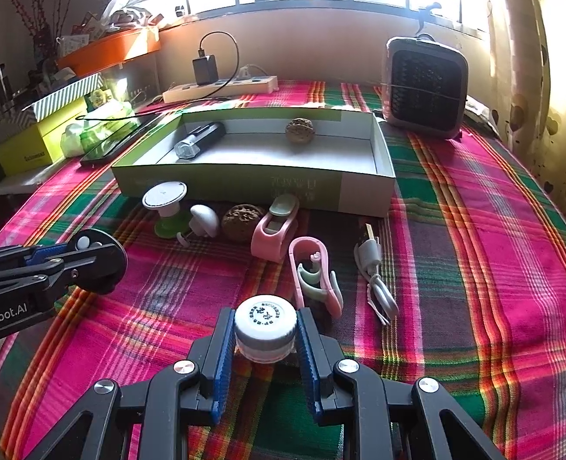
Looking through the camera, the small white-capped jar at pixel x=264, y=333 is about 0.103 m away.
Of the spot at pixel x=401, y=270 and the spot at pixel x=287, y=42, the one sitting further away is the spot at pixel x=287, y=42.
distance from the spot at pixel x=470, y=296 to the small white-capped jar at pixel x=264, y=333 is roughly 0.134 m
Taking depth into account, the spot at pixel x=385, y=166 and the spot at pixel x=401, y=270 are 0.087 m apart.
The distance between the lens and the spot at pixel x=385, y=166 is 0.201 m.
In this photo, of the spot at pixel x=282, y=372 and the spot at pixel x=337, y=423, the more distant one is the spot at pixel x=282, y=372.
